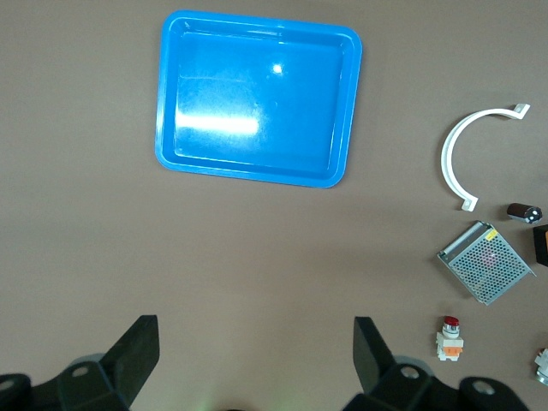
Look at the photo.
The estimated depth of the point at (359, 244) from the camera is 24.4 inches.
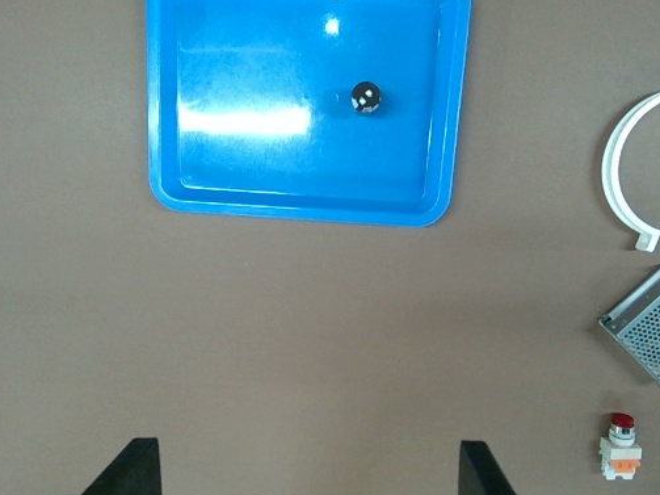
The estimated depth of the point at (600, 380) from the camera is 24.0 inches.
